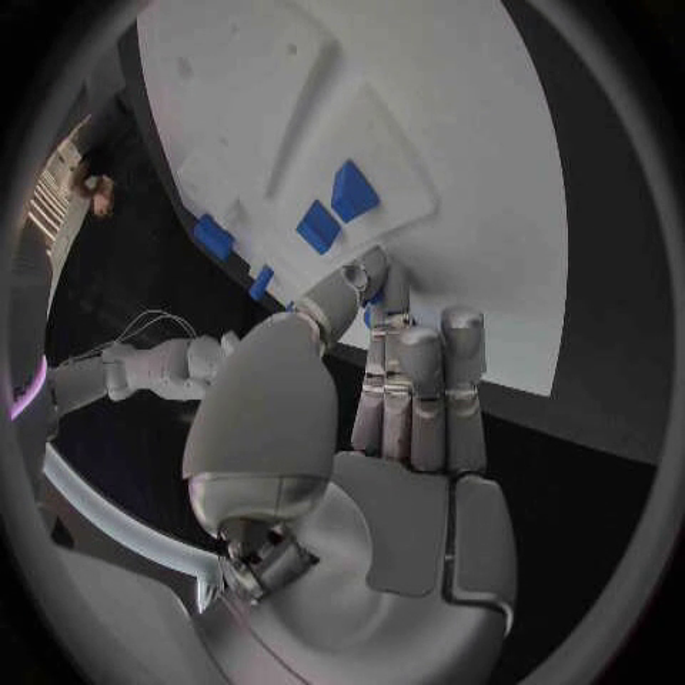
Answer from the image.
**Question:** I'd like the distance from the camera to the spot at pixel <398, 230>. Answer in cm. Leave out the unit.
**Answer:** 10.8

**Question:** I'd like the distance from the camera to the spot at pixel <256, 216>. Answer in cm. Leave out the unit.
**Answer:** 17.5

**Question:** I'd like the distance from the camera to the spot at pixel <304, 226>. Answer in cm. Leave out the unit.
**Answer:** 10.8

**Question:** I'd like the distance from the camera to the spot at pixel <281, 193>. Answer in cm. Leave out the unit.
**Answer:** 13.2

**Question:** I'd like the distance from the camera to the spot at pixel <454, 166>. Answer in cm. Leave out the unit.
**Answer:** 6.3

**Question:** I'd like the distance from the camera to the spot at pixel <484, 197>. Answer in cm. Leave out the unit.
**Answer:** 6.4

